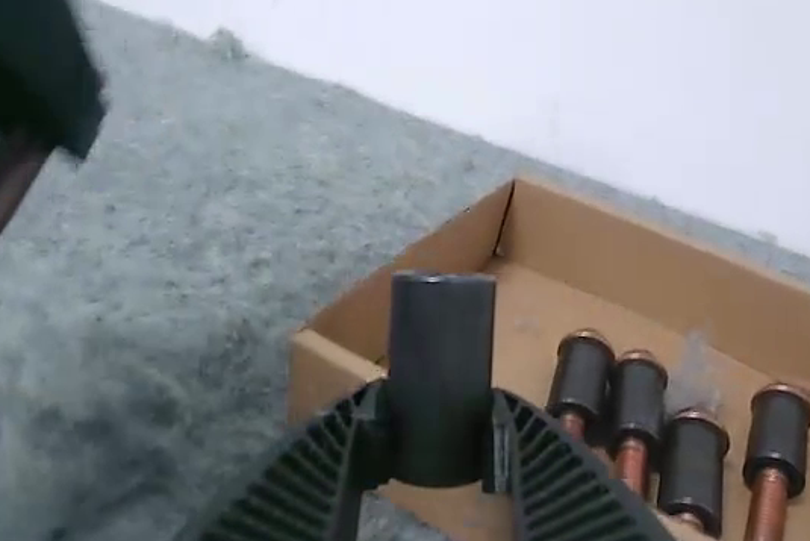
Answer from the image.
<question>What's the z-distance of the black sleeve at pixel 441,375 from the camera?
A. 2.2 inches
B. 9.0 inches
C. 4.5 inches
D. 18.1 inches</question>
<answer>C.</answer>
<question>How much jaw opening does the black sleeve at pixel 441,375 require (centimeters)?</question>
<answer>1.8 centimeters.</answer>
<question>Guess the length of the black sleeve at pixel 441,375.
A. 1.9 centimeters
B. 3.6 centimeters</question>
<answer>B.</answer>
